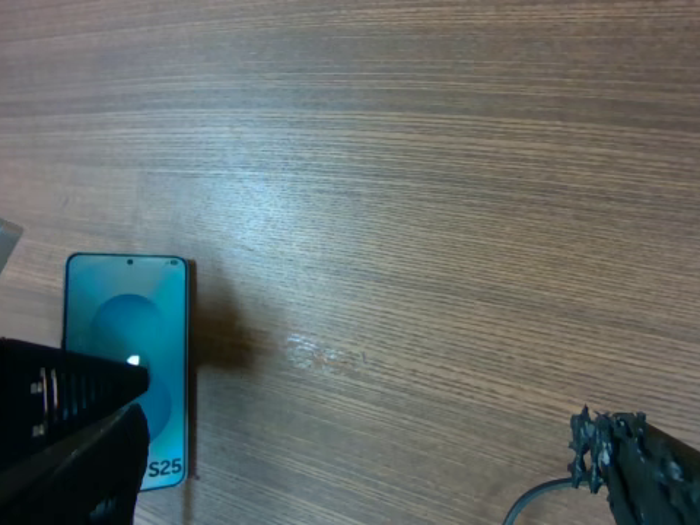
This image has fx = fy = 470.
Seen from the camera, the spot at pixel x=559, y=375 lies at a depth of 23.0 cm.
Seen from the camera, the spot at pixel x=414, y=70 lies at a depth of 27.8 cm.
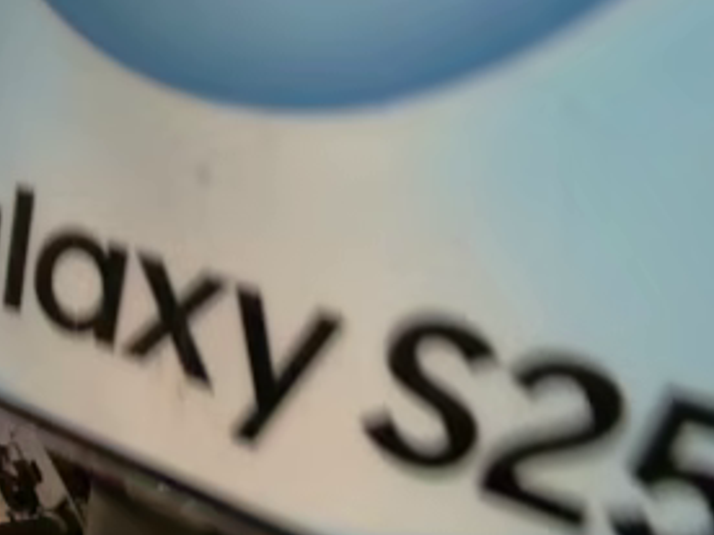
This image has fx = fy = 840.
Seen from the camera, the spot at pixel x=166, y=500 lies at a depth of 5.4 cm.
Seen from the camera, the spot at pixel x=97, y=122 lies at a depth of 5.2 cm.
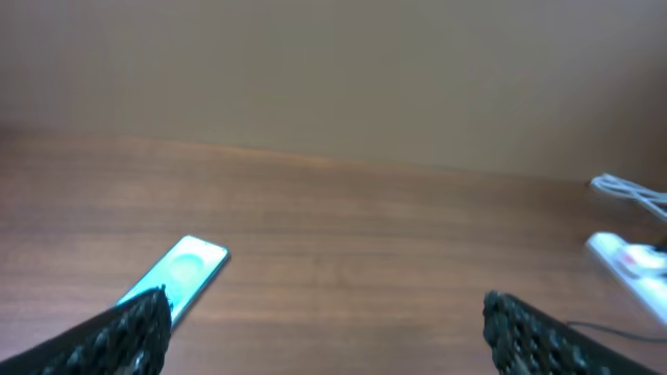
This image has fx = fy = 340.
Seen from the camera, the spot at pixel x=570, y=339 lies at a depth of 6.7 cm.
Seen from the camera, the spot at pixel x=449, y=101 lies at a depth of 67.1 cm.
